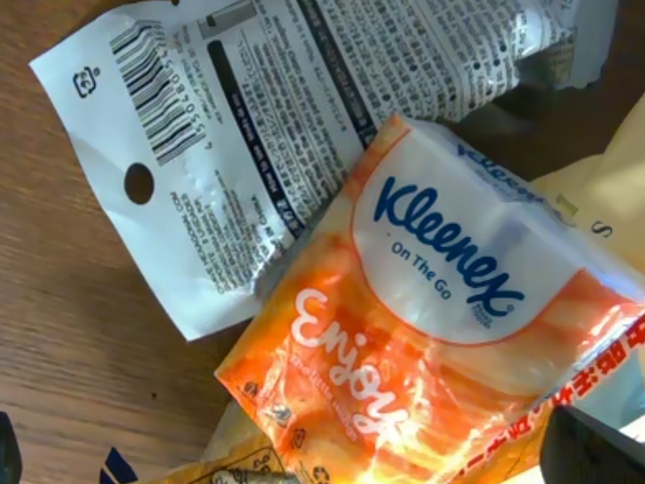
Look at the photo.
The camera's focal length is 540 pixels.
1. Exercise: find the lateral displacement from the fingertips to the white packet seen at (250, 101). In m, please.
left: 0.007 m
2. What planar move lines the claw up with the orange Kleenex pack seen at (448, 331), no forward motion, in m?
right: 0.029 m, then up: 0.019 m
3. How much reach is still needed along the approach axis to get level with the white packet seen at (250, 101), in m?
0.054 m
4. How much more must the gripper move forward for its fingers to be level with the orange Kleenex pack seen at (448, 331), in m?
0.006 m
